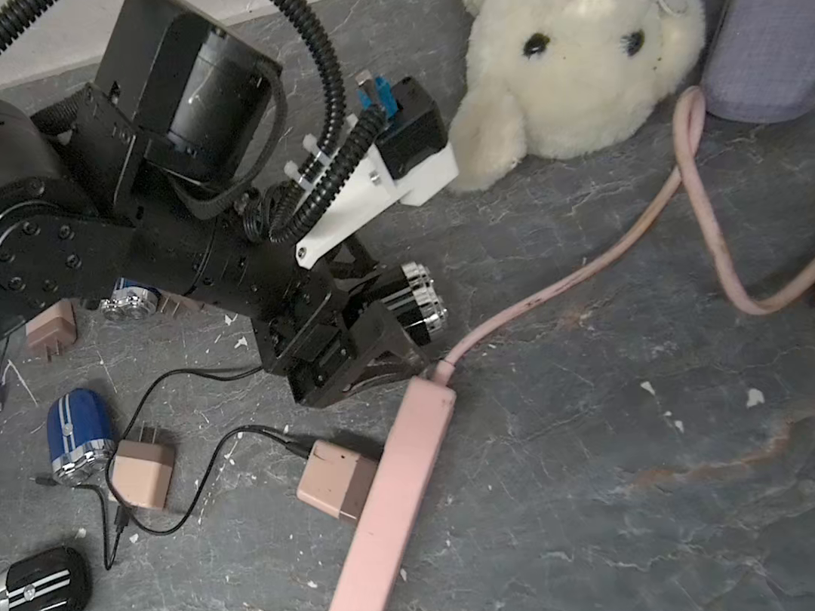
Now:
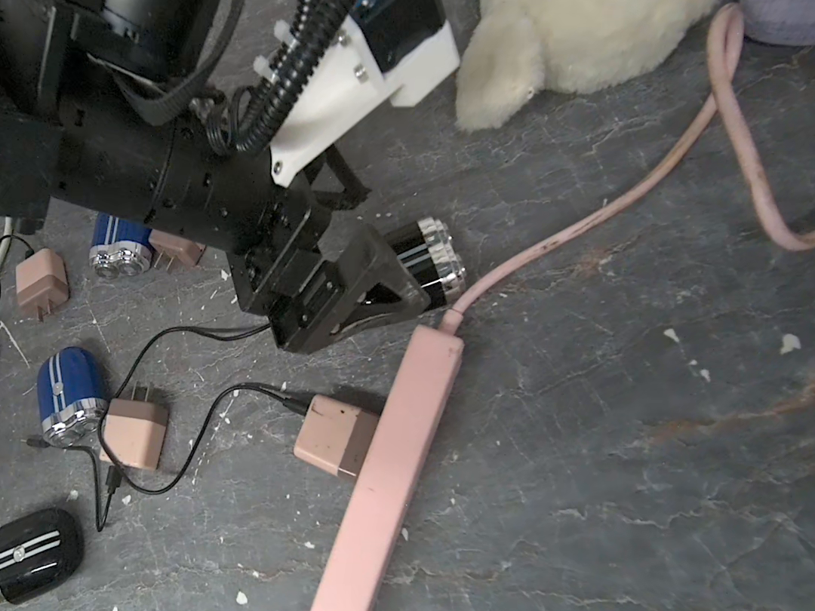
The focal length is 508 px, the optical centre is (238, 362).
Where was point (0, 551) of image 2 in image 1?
[10, 589]
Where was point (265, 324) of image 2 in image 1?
[276, 375]
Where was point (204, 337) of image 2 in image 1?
[208, 379]
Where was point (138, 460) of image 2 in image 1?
[146, 500]
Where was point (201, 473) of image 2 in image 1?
[207, 513]
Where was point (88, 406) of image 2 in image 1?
[97, 447]
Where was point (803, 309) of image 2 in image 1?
[765, 366]
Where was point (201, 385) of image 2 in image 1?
[206, 426]
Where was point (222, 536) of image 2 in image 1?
[228, 575]
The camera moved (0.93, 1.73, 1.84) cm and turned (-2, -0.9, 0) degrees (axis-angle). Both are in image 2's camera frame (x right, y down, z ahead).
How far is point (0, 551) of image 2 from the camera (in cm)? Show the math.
In image 1: (10, 589)
Lens distortion: small, but non-square pixels can throw off triangulation
Estimated depth ≈ 37.3 cm
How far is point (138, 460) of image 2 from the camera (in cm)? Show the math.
In image 1: (146, 500)
Lens distortion: small, but non-square pixels can throw off triangulation
Estimated depth ≈ 36.3 cm
